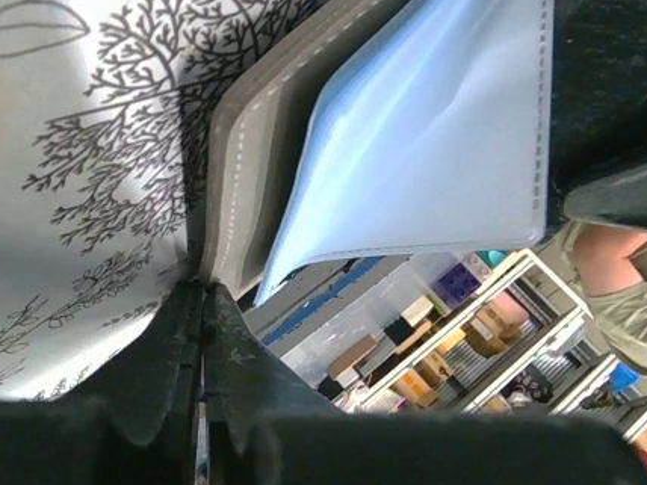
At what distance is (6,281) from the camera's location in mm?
88

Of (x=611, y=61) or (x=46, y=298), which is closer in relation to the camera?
(x=46, y=298)

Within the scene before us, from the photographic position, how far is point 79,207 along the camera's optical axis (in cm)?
8.6

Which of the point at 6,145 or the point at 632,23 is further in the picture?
the point at 632,23

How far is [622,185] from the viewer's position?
6.32 inches

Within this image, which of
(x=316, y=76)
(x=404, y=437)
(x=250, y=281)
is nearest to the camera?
(x=404, y=437)

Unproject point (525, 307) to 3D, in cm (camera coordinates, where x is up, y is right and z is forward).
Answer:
(-41.6, 128.1, 455.2)

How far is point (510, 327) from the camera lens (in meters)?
4.451

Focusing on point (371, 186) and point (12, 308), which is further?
point (371, 186)

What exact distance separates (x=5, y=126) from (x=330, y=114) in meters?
0.049

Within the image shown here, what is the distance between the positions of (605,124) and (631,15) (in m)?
0.029

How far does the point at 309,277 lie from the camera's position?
23.9 cm

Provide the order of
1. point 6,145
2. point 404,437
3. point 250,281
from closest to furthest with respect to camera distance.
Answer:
point 404,437, point 6,145, point 250,281

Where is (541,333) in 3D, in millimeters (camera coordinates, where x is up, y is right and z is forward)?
(-551, 1312, 4327)

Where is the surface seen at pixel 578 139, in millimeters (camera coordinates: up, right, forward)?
(23, 55, 155)

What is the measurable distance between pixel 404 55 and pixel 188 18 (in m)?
0.040

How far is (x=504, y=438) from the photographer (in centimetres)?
3.5

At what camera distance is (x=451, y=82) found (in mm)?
119

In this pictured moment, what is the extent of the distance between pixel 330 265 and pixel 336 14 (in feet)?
0.544

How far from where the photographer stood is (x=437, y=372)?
4233mm

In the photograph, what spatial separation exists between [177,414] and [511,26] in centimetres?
8.7

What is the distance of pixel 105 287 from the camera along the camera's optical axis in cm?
11.5

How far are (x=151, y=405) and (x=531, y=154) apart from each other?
8.8cm
